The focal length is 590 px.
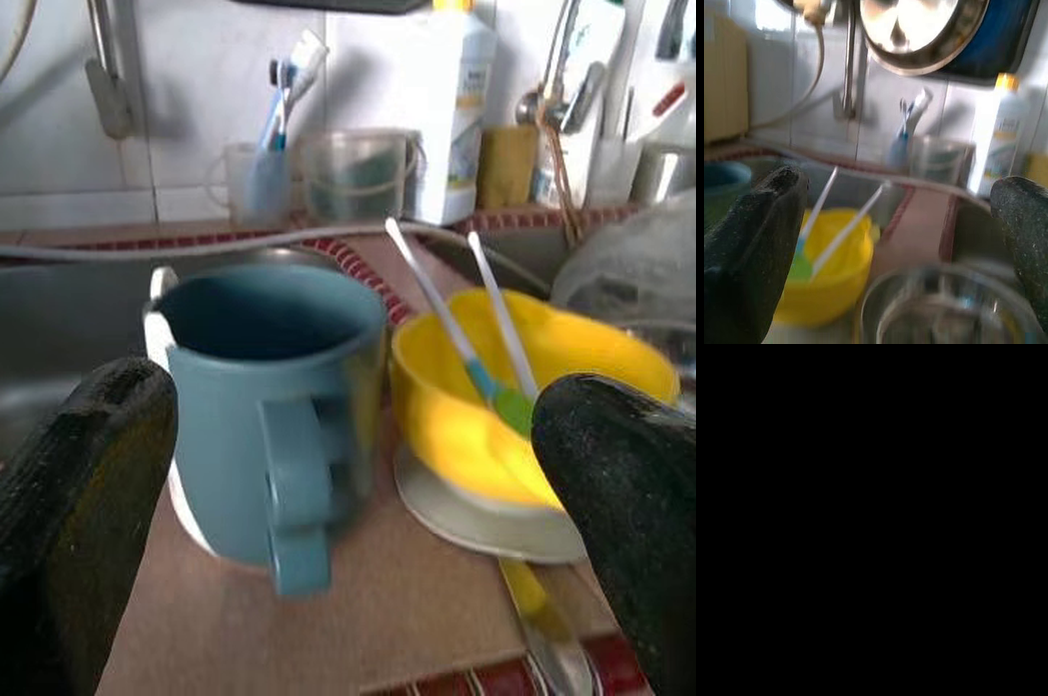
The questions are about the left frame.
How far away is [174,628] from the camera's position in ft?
0.630

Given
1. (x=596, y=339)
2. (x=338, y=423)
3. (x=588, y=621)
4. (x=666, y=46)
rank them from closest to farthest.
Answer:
(x=338, y=423), (x=588, y=621), (x=596, y=339), (x=666, y=46)

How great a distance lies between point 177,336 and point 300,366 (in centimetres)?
6.1

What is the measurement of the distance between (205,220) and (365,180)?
0.185 meters

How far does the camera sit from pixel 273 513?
0.490 ft

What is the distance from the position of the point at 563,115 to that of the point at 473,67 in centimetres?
13.7

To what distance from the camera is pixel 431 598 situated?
0.680 feet

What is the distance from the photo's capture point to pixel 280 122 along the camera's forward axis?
21.50 inches

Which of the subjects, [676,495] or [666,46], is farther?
[666,46]

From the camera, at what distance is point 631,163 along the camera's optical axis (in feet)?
2.302

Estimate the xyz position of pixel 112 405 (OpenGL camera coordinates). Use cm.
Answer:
(-3.2, -0.8, -7.8)

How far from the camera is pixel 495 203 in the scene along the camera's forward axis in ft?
2.289

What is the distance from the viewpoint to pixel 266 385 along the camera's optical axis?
15.7cm

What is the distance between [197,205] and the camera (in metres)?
0.623

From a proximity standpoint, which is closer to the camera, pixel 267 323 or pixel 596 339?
pixel 267 323

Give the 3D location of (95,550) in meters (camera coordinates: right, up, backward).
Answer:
(-0.029, -0.024, -0.066)

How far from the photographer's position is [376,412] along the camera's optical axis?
202mm

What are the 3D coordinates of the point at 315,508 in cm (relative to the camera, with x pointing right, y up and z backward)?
(-0.8, -4.1, -14.8)

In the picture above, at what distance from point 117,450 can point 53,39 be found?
1.922 feet

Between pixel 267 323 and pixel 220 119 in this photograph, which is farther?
pixel 220 119

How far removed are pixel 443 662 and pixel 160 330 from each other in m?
0.137

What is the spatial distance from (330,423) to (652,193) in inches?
27.65

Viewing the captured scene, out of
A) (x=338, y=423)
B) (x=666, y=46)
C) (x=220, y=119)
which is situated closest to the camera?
(x=338, y=423)
